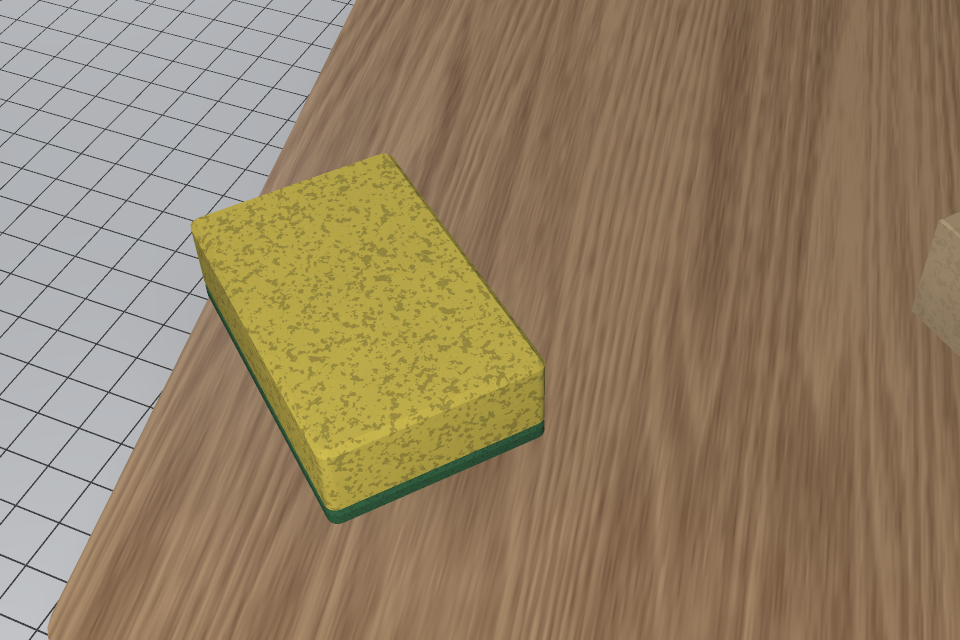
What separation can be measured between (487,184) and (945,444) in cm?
19.0

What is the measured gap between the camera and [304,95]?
0.55m

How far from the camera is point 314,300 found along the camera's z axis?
1.361ft

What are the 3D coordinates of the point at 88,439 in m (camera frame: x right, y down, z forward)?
(-0.126, 0.038, 0.427)

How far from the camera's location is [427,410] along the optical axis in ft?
1.26

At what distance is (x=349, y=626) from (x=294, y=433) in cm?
6.0

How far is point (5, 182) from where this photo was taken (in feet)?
1.69

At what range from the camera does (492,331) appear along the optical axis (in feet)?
1.32

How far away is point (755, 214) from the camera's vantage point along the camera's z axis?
19.17 inches

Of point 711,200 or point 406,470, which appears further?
point 711,200

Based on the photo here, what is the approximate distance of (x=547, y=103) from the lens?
535 millimetres

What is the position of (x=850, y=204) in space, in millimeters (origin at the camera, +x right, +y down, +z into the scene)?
(136, -43, 489)

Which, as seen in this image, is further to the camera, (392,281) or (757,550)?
(392,281)

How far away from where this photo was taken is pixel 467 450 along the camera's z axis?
1.326 ft

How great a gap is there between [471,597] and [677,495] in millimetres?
71

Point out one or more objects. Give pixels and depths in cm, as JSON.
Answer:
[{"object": "sponge", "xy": [369, 335], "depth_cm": 40.4}]

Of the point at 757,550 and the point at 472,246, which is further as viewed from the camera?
the point at 472,246

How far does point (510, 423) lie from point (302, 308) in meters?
0.07
